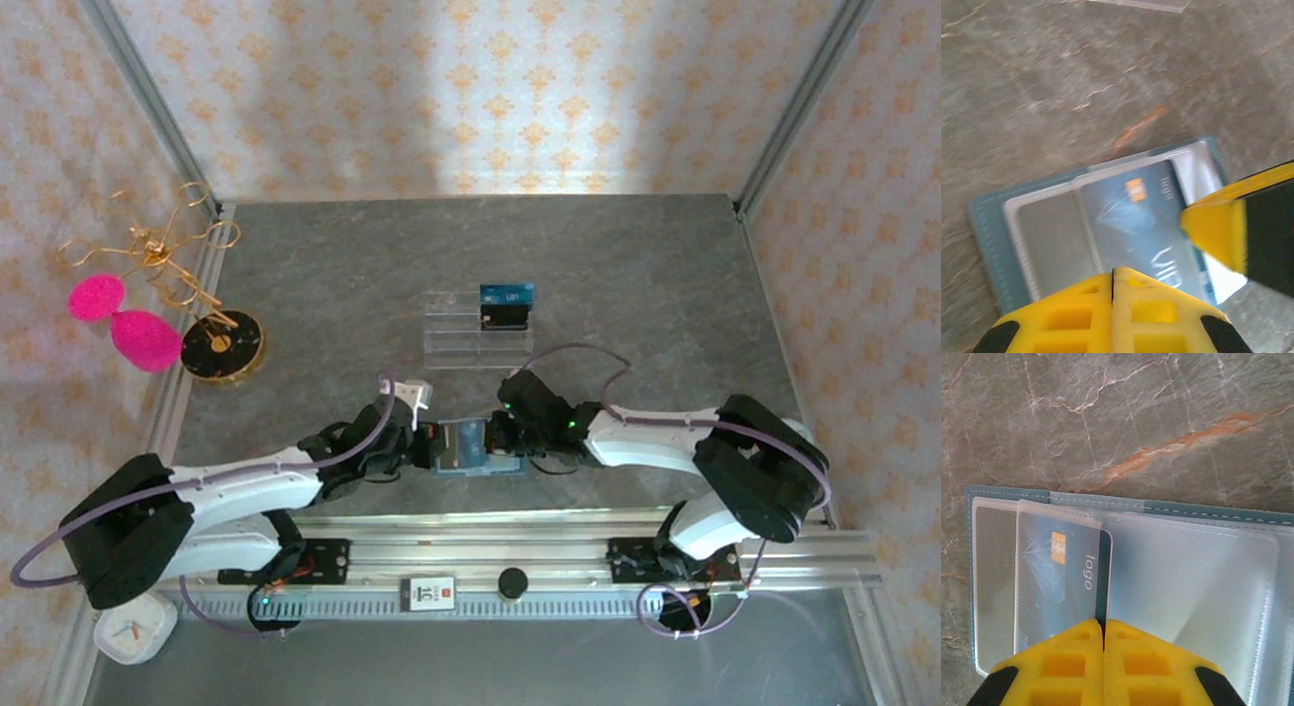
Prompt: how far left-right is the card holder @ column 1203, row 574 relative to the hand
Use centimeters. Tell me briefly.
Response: Roughly 3.0 cm right.

